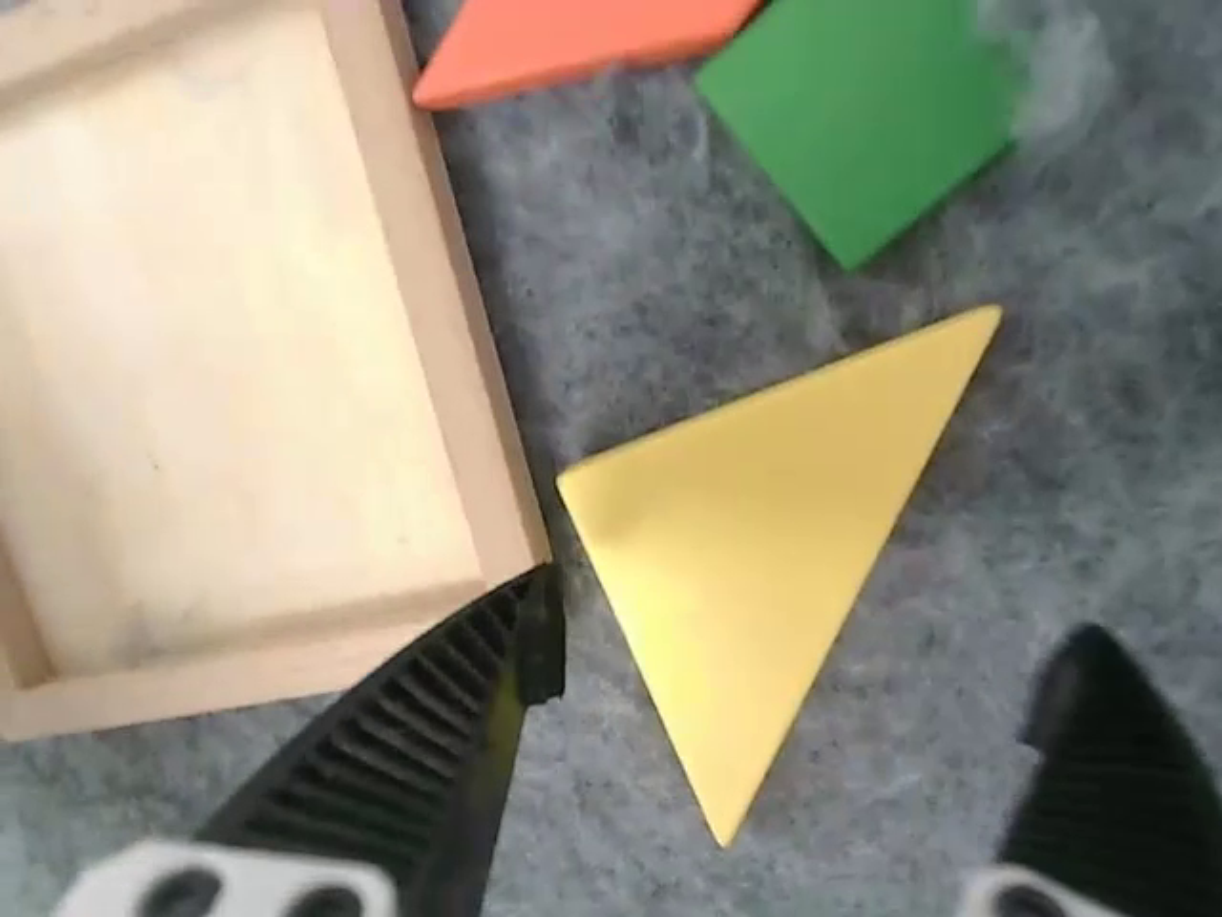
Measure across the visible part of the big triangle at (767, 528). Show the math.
Actual span ≈ 4.3 cm
Edge pixels: (615, 449), (866, 579)
Span in the image = sqrt((866 - 615)^2 + (579 - 449)^2) = 283 px
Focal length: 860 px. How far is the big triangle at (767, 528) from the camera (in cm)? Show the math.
Depth = focal length * actual span / span in the image = 860 * 4.3 / 283 = 13.1 cm
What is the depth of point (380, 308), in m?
0.145
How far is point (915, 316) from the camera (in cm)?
12.9
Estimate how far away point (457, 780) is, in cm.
8.7
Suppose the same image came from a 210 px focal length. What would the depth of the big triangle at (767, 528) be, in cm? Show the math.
Depth = focal length * actual span / span in the image = 210 * 4.3 / 283 = 3.2 cm
